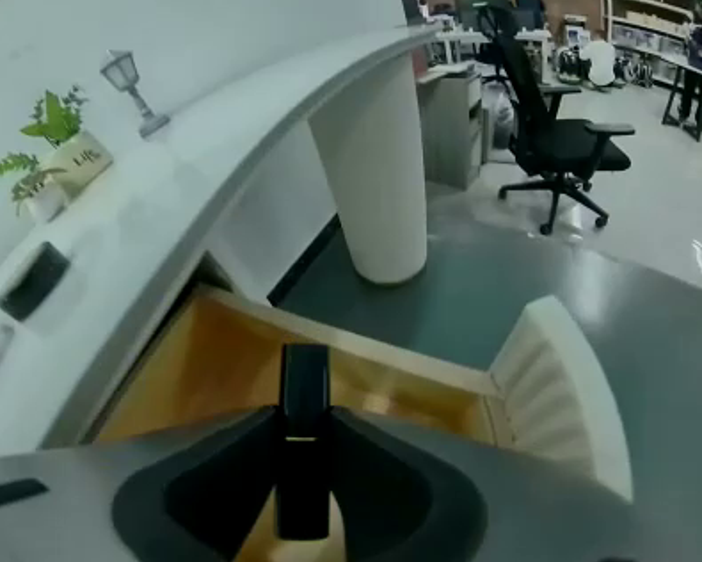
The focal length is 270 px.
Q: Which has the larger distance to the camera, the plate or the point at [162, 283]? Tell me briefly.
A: I can't see the plate here.
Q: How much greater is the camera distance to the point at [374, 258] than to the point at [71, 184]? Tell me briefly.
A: Depth difference is 24 inches.
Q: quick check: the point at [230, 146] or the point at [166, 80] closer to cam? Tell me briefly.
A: The point at [230, 146] is closer.
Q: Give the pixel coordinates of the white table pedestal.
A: [381, 178]
